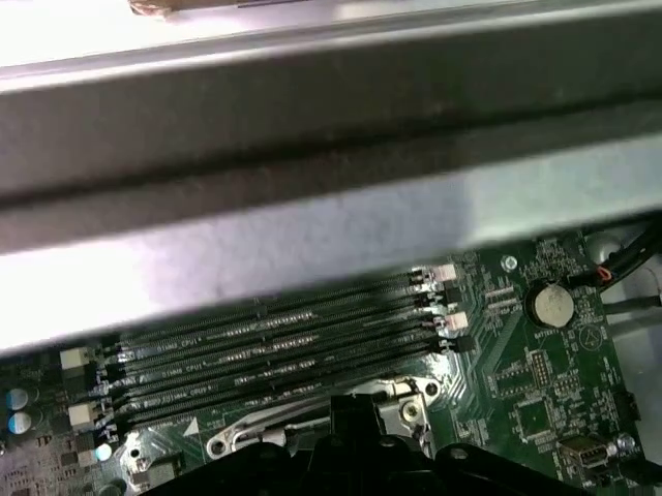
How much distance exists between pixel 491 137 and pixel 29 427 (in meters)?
0.193

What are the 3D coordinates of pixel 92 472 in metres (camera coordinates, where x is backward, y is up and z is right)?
(-0.160, -0.087, -0.093)

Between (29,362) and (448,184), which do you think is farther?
(29,362)

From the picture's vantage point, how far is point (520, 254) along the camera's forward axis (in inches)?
7.74

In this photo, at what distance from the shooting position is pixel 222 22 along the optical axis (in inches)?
8.20

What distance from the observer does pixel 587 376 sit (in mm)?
194

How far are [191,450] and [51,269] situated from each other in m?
0.163

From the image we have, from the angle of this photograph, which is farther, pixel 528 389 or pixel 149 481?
pixel 528 389

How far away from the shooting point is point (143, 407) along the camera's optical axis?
16.4cm

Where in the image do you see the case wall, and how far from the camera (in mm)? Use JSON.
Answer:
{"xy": [309, 175], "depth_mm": 32}

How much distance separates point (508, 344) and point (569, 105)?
0.176 metres

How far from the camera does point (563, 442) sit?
0.187 m

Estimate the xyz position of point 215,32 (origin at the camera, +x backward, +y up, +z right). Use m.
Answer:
(-0.207, 0.112, -0.058)

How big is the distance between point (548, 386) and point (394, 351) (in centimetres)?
7.7

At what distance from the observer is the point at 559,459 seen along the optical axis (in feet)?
0.615

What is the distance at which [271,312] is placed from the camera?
17.5cm

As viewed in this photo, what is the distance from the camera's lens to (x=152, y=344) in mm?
167

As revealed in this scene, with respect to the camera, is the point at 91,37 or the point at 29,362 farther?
the point at 91,37
